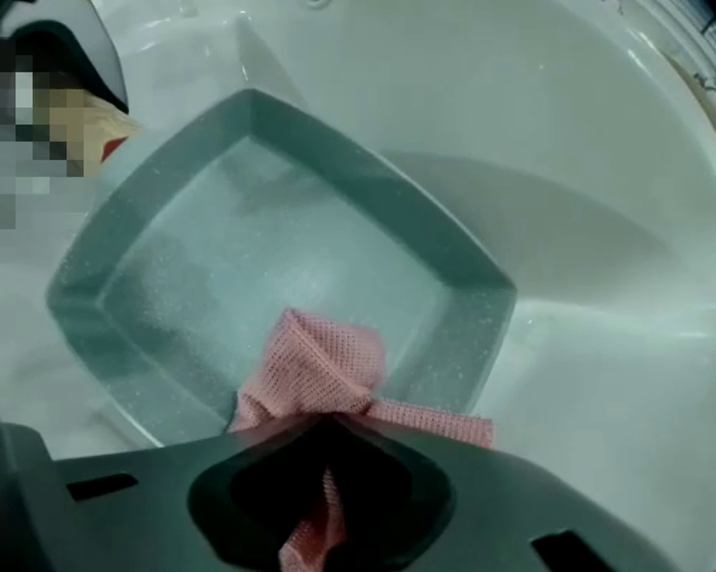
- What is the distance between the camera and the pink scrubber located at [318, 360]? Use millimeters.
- 107 millimeters
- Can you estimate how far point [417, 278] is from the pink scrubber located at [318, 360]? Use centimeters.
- 8.1 centimeters
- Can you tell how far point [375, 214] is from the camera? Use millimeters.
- 136 millimeters
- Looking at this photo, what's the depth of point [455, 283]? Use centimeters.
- 14.0 centimeters
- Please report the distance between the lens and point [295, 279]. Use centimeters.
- 11.6 centimeters
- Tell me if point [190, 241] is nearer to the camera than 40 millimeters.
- No
